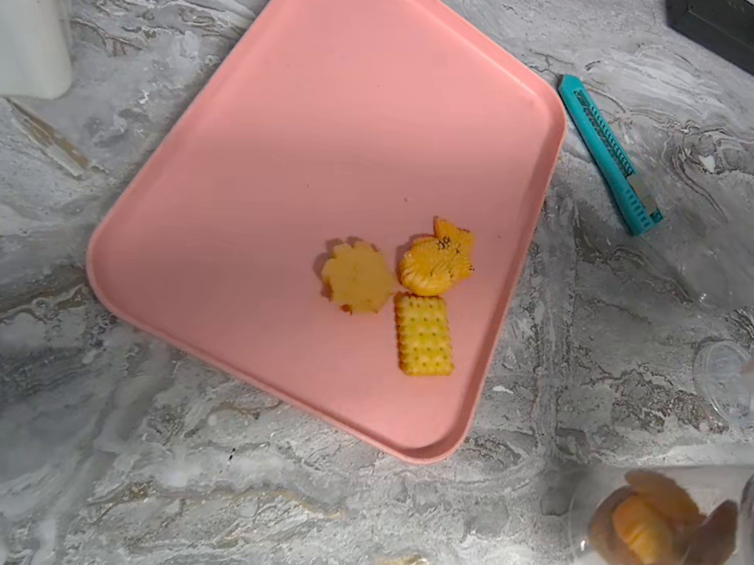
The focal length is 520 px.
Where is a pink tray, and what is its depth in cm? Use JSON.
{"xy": [279, 106], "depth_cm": 32.5}
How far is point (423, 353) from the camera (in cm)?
31.0
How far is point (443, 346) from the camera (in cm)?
31.7
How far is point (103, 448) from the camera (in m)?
0.242
